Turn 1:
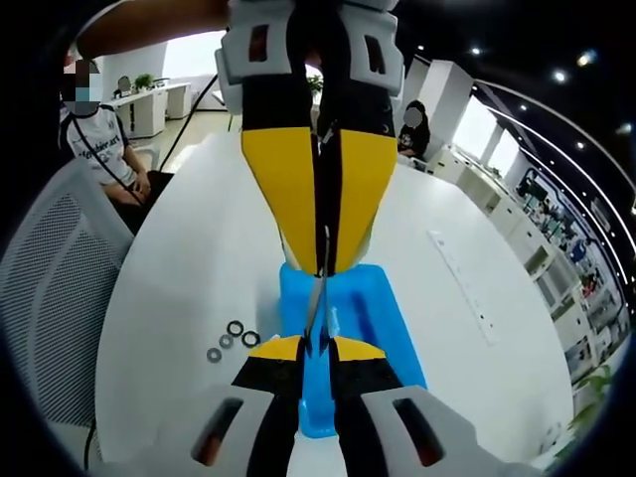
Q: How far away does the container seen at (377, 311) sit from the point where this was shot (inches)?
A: Roughly 9.2 inches.
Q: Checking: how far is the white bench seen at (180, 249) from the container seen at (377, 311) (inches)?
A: Roughly 10.5 inches.
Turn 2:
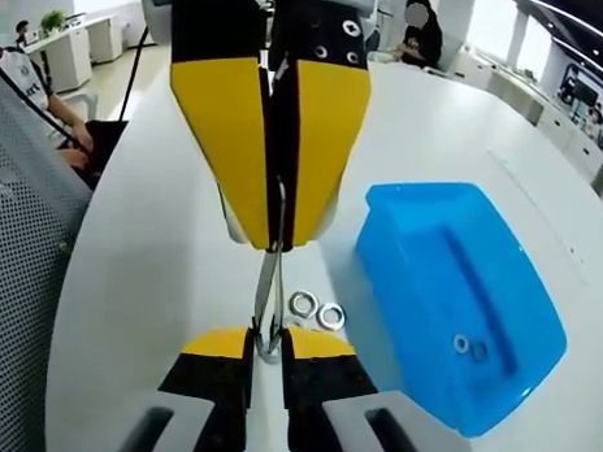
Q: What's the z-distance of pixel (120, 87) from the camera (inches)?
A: Roughly 78.8 inches.
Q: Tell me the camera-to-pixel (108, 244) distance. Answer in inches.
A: Roughly 6.8 inches.
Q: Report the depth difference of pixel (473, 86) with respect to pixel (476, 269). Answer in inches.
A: Roughly 86.0 inches.
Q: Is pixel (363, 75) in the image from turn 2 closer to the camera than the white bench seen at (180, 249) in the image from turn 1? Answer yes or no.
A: Yes.
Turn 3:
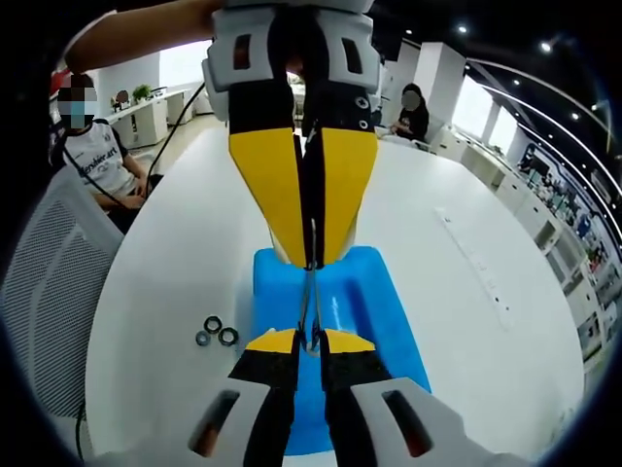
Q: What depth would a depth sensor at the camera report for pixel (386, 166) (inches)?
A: Roughly 20.1 inches.
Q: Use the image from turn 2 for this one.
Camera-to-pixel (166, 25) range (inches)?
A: Roughly 2.0 inches.
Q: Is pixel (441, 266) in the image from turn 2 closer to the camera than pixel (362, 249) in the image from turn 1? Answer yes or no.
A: No.
